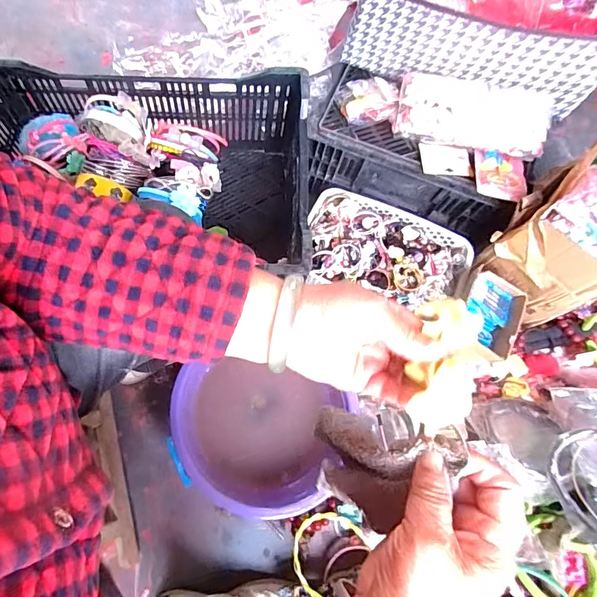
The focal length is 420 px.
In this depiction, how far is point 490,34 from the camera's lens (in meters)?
0.653

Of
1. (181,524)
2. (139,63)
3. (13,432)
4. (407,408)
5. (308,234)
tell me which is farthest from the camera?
(139,63)

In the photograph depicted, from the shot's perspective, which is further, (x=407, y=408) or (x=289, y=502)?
(x=289, y=502)

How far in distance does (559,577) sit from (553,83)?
2.438 ft

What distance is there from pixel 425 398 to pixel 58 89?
869 millimetres

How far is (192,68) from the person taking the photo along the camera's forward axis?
0.977 meters

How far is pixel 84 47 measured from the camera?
101.5 cm

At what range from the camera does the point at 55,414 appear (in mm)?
244

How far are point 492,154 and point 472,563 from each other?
2.216ft

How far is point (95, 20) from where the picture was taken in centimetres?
103.9

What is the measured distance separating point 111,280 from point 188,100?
2.127 ft

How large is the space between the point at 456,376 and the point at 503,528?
83 mm

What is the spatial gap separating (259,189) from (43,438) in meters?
0.764

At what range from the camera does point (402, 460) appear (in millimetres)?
298

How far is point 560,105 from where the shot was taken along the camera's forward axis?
0.774 m

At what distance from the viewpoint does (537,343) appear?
2.838 feet

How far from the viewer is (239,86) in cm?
74.6

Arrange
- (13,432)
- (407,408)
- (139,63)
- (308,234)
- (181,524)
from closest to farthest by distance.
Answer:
(13,432), (407,408), (308,234), (181,524), (139,63)

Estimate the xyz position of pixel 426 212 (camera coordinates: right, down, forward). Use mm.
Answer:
(239, -174, 870)

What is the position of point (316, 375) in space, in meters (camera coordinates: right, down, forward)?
(0.008, 0.054, 0.315)

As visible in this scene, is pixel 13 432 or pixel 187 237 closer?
pixel 13 432

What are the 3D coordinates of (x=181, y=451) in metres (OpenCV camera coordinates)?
(-0.193, 0.242, 0.660)

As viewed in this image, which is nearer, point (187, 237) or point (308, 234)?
point (187, 237)
